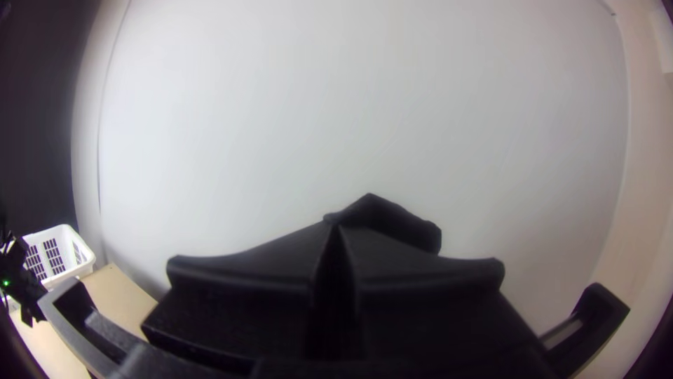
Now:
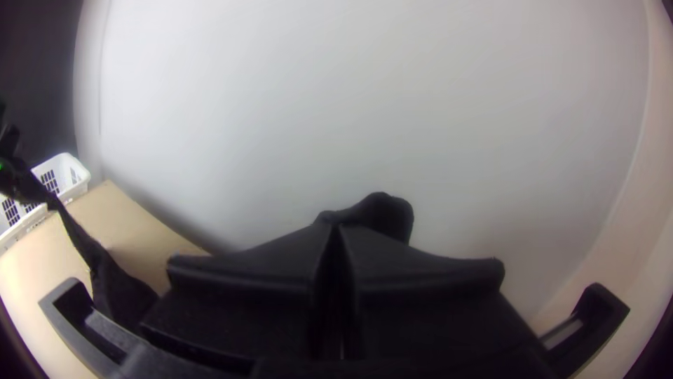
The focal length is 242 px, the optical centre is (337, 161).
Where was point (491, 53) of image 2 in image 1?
[466, 155]
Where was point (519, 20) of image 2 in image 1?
[493, 111]
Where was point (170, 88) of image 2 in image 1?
[168, 189]
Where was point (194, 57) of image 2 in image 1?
[190, 165]
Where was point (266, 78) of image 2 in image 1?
[259, 195]
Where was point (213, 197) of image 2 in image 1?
hidden
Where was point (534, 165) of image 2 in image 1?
[514, 243]
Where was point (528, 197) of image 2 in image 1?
[511, 271]
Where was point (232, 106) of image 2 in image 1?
[230, 217]
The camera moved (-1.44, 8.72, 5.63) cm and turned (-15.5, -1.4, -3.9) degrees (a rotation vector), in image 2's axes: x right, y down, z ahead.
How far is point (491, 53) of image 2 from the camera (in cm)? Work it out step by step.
Match in image 1: (466, 155)
Lens distortion: too large to triangulate
Depth by eye ≈ 33.0 cm
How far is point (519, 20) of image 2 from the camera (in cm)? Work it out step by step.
Match in image 1: (493, 111)
Lens distortion: too large to triangulate
Depth by eye ≈ 29.2 cm
